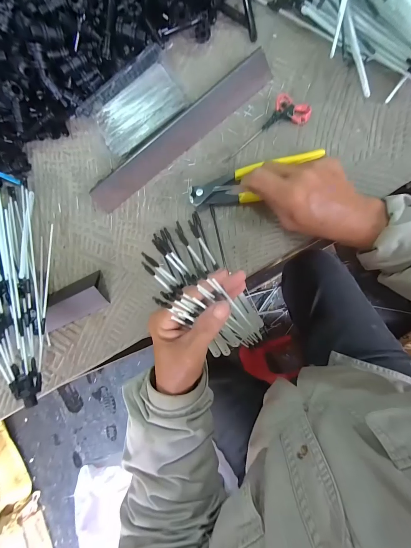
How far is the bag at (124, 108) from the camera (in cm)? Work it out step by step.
Endpoints: (77, 117), (160, 48)
Actual size ≈ 15.0 cm
Apparent size = √((160 − 77)² + (117 − 48)²) = 108 px
Focal length ≈ 260 px
Depth = focal length × actual size ÷ apparent size = 260 × 15.0 ÷ 108 = 36.1 cm
